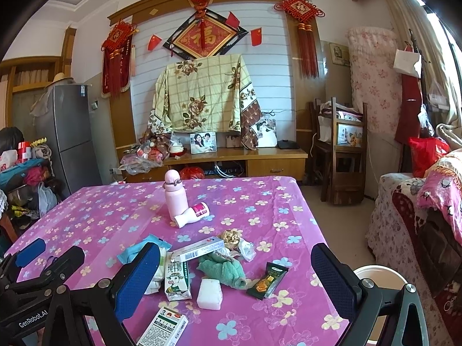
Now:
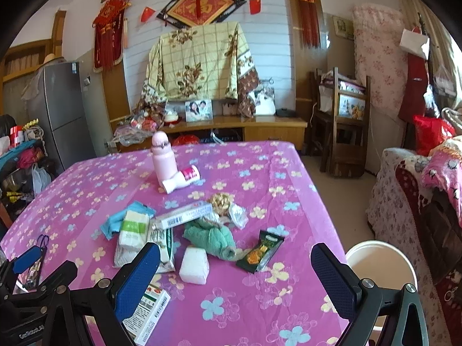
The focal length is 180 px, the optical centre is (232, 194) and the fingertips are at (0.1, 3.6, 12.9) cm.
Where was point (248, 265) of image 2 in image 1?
[257, 292]
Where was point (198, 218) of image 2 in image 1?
[211, 253]
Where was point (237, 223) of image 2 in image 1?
[246, 256]
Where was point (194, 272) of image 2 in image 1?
[210, 299]
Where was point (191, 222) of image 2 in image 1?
[205, 256]
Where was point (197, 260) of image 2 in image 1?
[212, 289]
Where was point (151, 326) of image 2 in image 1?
out of view
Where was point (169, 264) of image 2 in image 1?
[186, 293]
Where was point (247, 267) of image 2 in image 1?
[256, 295]
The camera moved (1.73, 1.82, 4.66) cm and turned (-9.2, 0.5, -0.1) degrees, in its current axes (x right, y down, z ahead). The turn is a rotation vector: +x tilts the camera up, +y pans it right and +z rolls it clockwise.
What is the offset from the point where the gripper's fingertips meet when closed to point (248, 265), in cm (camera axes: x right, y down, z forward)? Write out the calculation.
In image 1: (257, 292)
Lens distortion: too large to triangulate
Estimated depth ~ 27.8 cm
Right of the camera ~ 2.5 cm
Down from the camera ~ 11.6 cm
From the fingertips = (right, down, depth) - fingertips = (2.5, 11.6, 27.8) - (0.1, 3.6, 12.9) = (2.4, 8.0, 14.9) cm
Would the fingertips close on that exact spot? no
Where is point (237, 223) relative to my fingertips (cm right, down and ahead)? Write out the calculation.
In image 1: (246, 256)
Lens distortion: small
Corrected for the turn = (246, 256) rotated by (9.2, -0.5, 0.1) degrees = (244, 225)
Disparity in x = 244 - 237 = 7 px, too small to triangulate
Estimated depth ~ 35.4 cm
Right of the camera = (x - centre x) * depth / focal length = (237 - 232) * 35.4 / 180 = 1.0 cm
Down from the camera = (y - centre y) * depth / focal length = (223 - 194) * 35.4 / 180 = 5.7 cm
From the fingertips = (right, down, depth) - fingertips = (1.0, 5.7, 35.4) - (0.1, 3.6, 12.9) = (0.9, 2.1, 22.5) cm
Would the fingertips close on that exact spot? no
